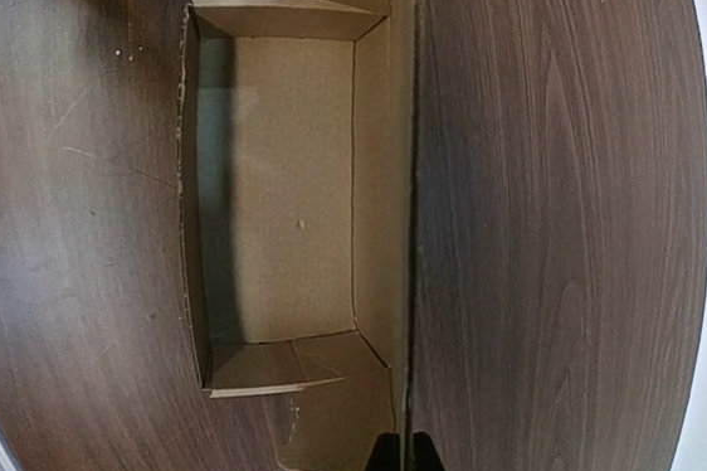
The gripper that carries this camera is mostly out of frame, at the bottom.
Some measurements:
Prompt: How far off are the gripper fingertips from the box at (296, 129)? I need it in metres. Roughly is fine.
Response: Roughly 0.17 metres.

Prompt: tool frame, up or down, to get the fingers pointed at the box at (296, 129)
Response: Up.

